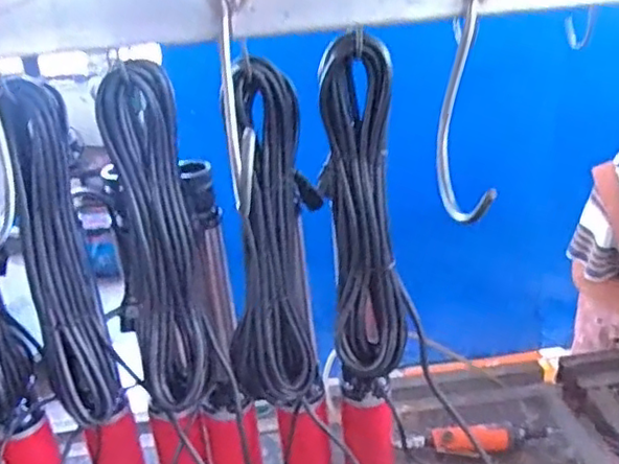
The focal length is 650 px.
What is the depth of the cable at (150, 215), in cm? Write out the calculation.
Opposite edges: (126, 60), (186, 412)
Actual size ≈ 34.1 cm
Size in pixels = √((186 − 126)² + (412 − 60)²) = 357 px
Depth = focal length × actual size / size in pixels = 650 × 34.1 / 357 = 62.1 cm
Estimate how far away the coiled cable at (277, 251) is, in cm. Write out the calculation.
Opposite edges: (250, 55), (279, 407)
Actual size ≈ 35.2 cm
Size in pixels = √((279 − 250)² + (407 − 55)²) = 353 px
Depth = focal length × actual size / size in pixels = 650 × 35.2 / 353 = 64.8 cm
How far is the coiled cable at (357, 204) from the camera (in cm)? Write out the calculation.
Opposite edges: (350, 31), (369, 377)
Actual size ≈ 34.0 cm
Size in pixels = √((369 − 350)² + (377 − 31)²) = 347 px
Depth = focal length × actual size / size in pixels = 650 × 34.0 / 347 = 63.7 cm
